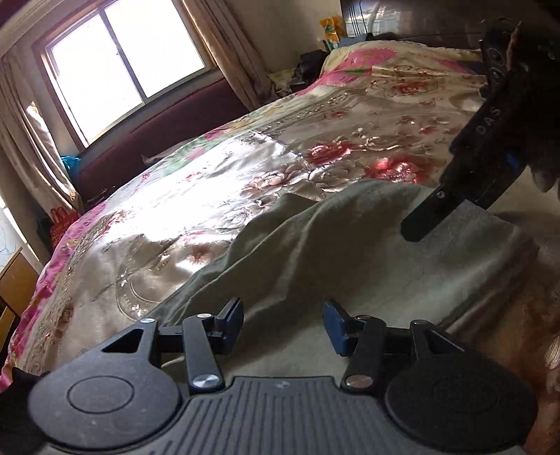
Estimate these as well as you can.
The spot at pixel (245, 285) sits 182mm from the camera.
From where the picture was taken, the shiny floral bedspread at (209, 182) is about 541mm away.
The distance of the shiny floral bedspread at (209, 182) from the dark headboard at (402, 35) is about 1273mm.
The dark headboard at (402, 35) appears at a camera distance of 921mm.
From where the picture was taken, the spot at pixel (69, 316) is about 326mm away.
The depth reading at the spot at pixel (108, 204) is 974mm.
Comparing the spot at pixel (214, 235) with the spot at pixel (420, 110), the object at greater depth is the spot at pixel (420, 110).
